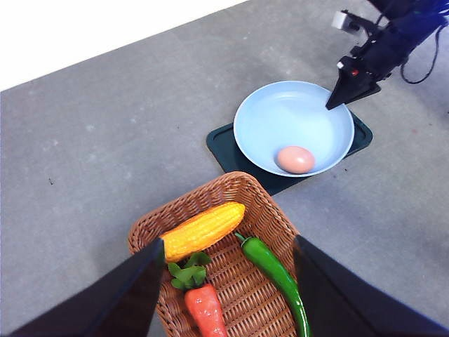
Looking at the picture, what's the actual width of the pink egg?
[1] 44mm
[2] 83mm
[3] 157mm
1
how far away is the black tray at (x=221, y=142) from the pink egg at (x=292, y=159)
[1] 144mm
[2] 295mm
1
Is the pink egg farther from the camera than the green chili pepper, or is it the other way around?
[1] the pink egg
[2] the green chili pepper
1
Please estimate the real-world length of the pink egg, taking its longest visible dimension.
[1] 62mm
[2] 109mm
1
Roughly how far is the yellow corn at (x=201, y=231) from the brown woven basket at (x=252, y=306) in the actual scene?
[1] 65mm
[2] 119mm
2
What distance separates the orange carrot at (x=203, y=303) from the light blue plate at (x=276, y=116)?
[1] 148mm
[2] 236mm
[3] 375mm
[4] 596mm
3
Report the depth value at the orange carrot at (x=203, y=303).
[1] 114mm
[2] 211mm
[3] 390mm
3
